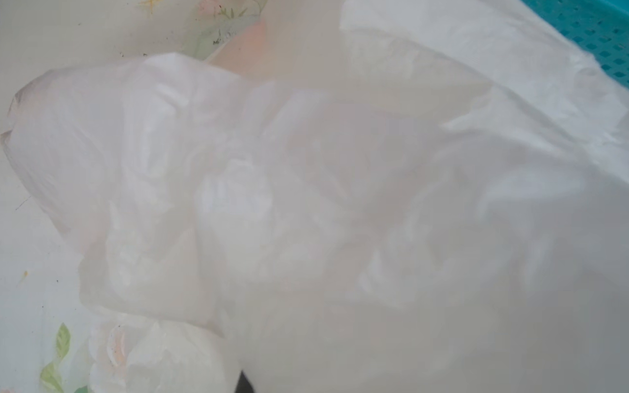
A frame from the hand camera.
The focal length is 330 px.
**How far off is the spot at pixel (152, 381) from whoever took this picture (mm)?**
299 mm

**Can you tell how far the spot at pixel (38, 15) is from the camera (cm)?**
34.0 cm

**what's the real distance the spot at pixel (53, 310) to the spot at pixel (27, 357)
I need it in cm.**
5.0 cm

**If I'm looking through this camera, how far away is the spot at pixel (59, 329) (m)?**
0.303 m

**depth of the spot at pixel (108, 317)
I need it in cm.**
30.5 cm

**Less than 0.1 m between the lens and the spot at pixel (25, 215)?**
no

